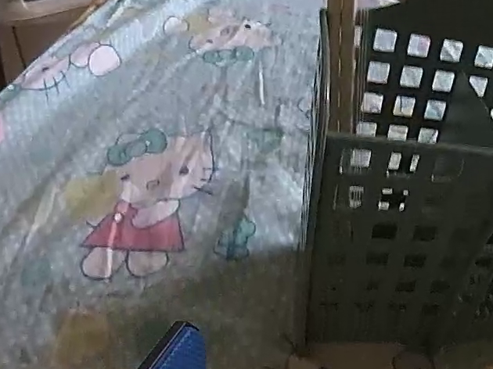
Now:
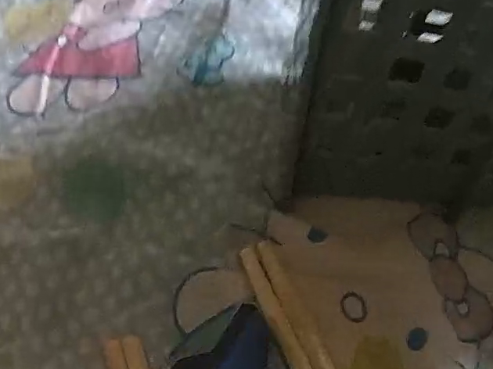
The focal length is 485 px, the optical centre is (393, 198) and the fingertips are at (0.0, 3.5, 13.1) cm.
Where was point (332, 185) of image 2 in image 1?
[335, 334]
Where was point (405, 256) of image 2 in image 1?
out of view
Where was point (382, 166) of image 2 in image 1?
[369, 319]
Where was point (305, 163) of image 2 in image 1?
[313, 319]
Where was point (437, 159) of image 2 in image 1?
[410, 312]
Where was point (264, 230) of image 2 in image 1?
out of view
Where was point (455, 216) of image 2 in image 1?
[431, 350]
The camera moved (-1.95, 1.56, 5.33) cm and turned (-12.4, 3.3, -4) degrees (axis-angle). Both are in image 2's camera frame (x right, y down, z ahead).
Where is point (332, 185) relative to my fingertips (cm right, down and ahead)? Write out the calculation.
Same point in image 1: (335, 334)
Lens distortion: too large to triangulate
Depth by eye ≈ 14.9 cm
Right of the camera = (x - centre x) · depth / focal length = (332 - 393) · 14.9 / 485 = -1.9 cm
Down from the camera = (y - centre y) · depth / focal length = (185 - 198) · 14.9 / 485 = -0.4 cm
From the fingertips = (right, down, depth) - fingertips = (-1.9, -0.4, 14.9) - (0.0, 3.5, 13.1) = (-1.9, -3.9, 1.8) cm
Between the fingers? no
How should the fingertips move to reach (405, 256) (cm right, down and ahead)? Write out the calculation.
Same point in image 1: out of view, so can't triangulate
Depth by eye ≈ 14.9 cm
Right of the camera = (x - centre x) · depth / focal length = (405 - 393) · 14.9 / 485 = 0.4 cm
Down from the camera = (y - centre y) · depth / focal length = (256 - 198) · 14.9 / 485 = 1.8 cm
From the fingertips = (right, down, depth) - fingertips = (0.4, 1.8, 14.9) - (0.0, 3.5, 13.1) = (0.4, -1.7, 1.8) cm
Between the fingers? no
